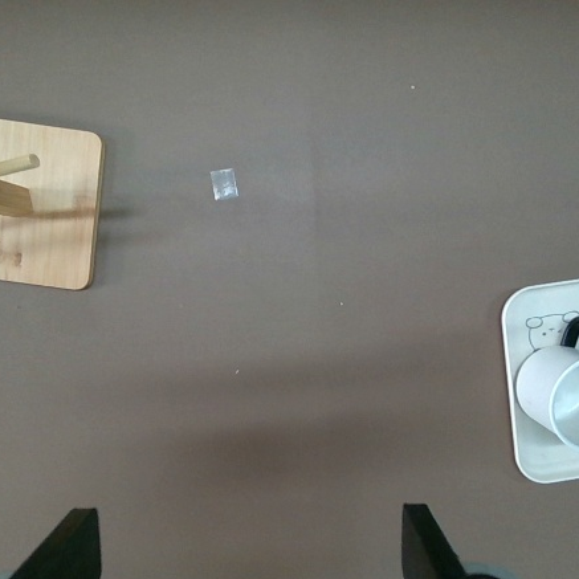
[request] by how far is the small pale scrap at (224,186) above or below the gripper axis in the wrist cam image
[metres] Use a full sentence.
[reply] The TCP, moving up or down in the tool frame to center on the small pale scrap at (224,186), needs to go 0.17 metres up.
[request] How far ahead along the tool axis is the small pale scrap at (224,186) from the TCP in metres? Use a full sentence.
[reply] In the pointing direction, the distance still to close between the jaws and the small pale scrap at (224,186) is 0.38 metres.
[request] Relative to my fingertips, how far to the side is the small pale scrap at (224,186) in metres? Use a full sentence.
[reply] The sideways correction needed to align the end effector with the small pale scrap at (224,186) is 0.05 metres left.
